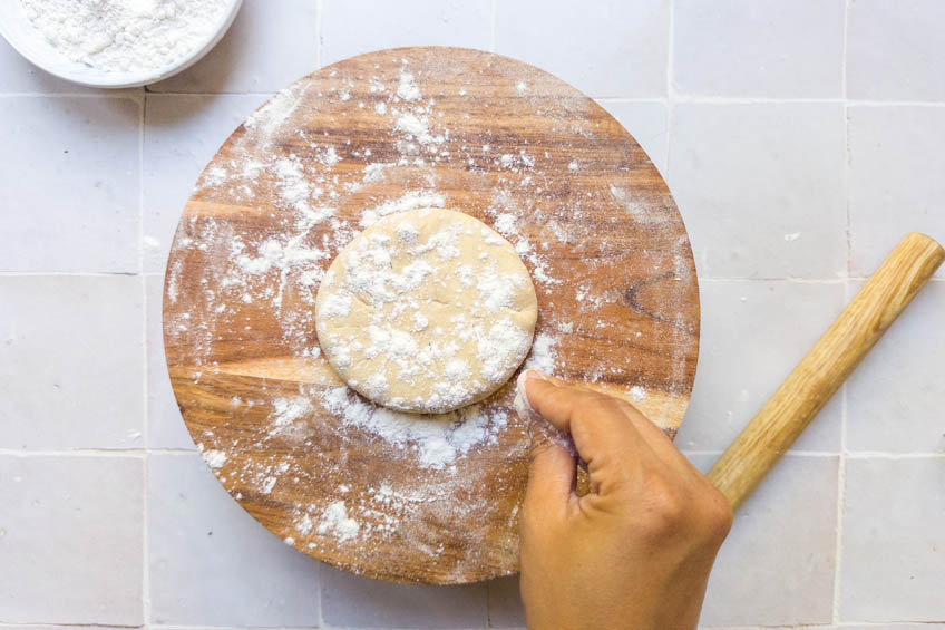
If you measured from the camera, would the surface at (724, 303) or the surface at (377, 180) be closer? Use a full sentence.
Answer: Between the surface at (724, 303) and the surface at (377, 180), the one that comes first in depth is the surface at (377, 180).
I want to know how far the dough ball @ (427, 311) is from the camera. Give it in m. Round it. Use a full sentence.
Answer: The distance between the lens and the dough ball @ (427, 311) is 0.45 meters.
How far into the scene is the surface at (449, 335), counting from the camera (m)? Round it. Use a full sentence.
Answer: By my estimate, the surface at (449, 335) is 0.45 meters from the camera.
How far is the dough ball @ (427, 311) away from the surface at (477, 422) (m)? Round it. Use a full sentence.
Answer: A straight line from the dough ball @ (427, 311) to the surface at (477, 422) would be 0.07 meters long.
Need depth of the surface at (477, 422) from the camera. Give it in m. Round it. Use a full sentence.
Answer: The surface at (477, 422) lies at roughly 0.47 meters from the camera.
Any idea how far the surface at (377, 180) is from the surface at (724, 303) (m)? Round it. Use a full sentence.
Answer: Measured point to point, the surface at (377, 180) and the surface at (724, 303) are 0.25 meters apart.
